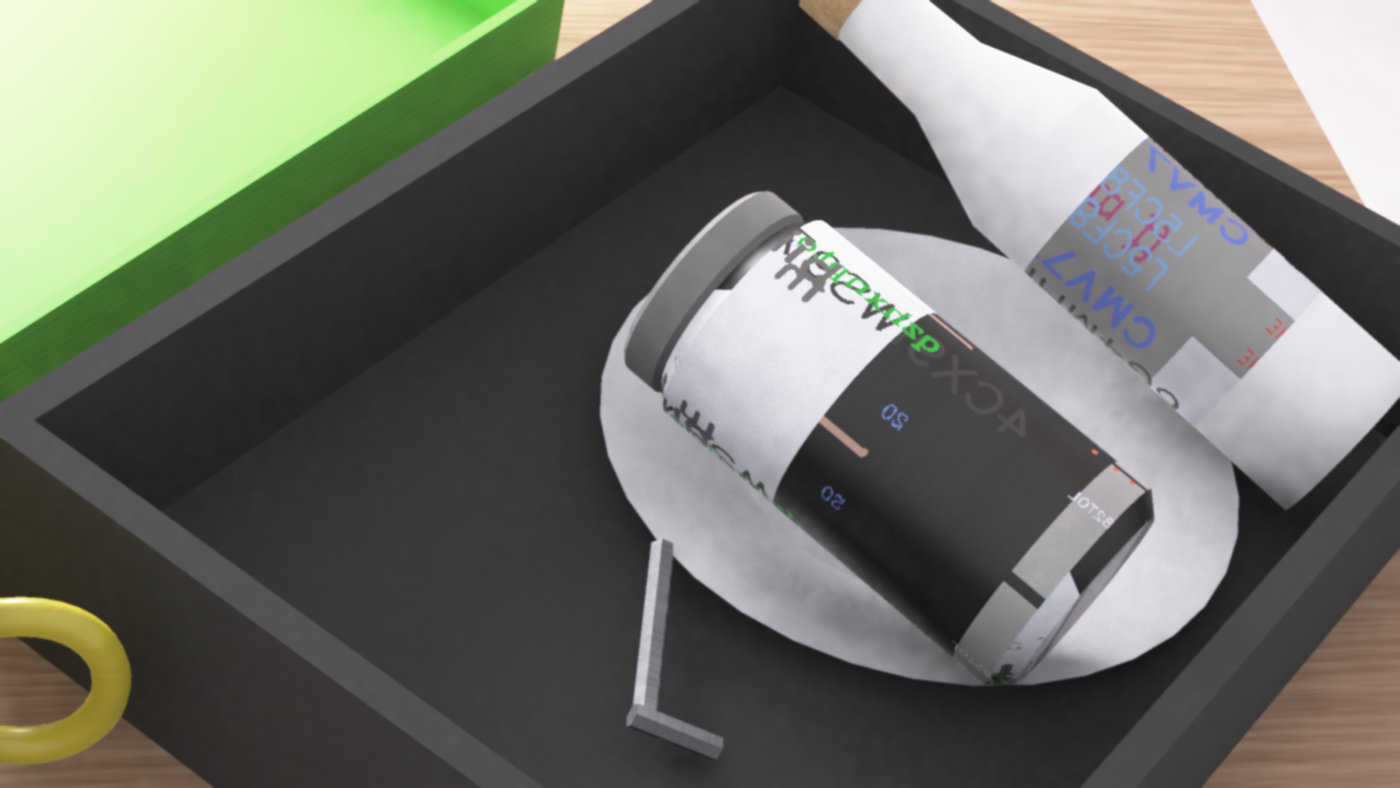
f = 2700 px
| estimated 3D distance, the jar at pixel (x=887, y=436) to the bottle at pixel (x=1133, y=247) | 0.144 m |
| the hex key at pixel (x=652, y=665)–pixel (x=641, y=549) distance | 0.066 m |
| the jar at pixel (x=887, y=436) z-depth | 0.760 m |
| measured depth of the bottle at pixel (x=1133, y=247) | 0.860 m |
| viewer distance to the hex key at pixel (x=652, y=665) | 0.776 m |
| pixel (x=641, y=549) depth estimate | 0.835 m |
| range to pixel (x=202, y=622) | 0.706 m |
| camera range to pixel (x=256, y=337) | 0.804 m |
